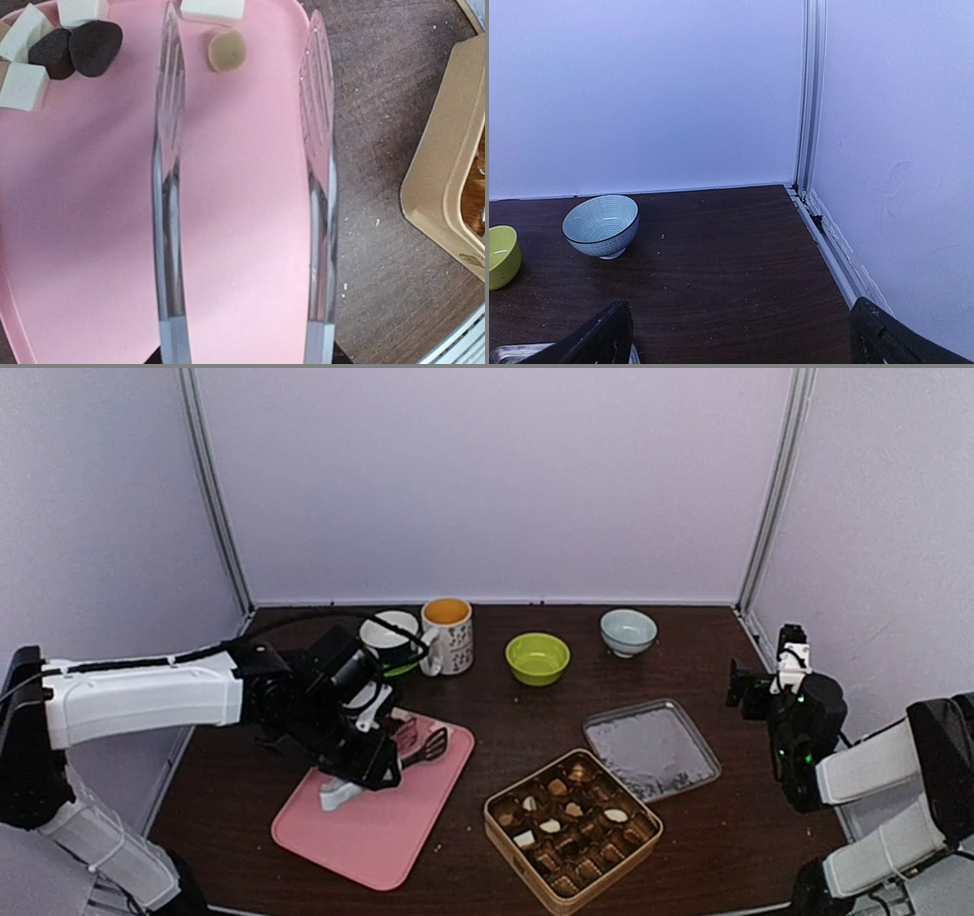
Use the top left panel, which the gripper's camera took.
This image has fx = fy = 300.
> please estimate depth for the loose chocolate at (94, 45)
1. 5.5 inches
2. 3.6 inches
1
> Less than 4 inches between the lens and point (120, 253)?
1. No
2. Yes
1
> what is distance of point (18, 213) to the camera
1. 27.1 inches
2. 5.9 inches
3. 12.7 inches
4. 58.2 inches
2
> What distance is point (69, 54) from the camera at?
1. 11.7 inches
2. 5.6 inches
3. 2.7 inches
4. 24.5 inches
2
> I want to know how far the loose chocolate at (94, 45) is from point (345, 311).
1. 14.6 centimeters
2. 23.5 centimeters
2
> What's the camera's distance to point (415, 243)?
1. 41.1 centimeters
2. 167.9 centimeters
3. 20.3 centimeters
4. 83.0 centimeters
3
